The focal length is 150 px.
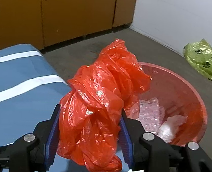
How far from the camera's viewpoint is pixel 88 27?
1368mm

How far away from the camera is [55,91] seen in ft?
0.979

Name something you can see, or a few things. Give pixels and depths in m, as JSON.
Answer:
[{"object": "crumpled red plastic bag", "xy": [102, 97], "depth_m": 0.101}, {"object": "red basin", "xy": [194, 99], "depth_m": 0.365}]

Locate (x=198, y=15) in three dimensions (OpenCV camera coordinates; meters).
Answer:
(0.912, -0.638, 1.175)

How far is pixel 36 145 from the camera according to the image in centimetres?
7.0

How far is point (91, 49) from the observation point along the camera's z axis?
4.455 feet

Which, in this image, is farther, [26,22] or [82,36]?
[82,36]

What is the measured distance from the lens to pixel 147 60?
1.342 meters

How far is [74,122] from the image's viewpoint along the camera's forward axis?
93mm

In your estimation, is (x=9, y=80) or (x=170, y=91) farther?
(x=170, y=91)

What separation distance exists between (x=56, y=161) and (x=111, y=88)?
0.533 ft

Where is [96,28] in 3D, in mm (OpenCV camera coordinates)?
(-91, -566, 1440)

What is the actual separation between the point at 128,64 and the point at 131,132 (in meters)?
0.063

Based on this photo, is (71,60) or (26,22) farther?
(71,60)

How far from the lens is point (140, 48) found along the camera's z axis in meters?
1.486

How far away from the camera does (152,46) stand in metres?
1.558

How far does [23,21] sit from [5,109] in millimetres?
908

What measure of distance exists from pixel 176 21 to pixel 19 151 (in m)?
1.671
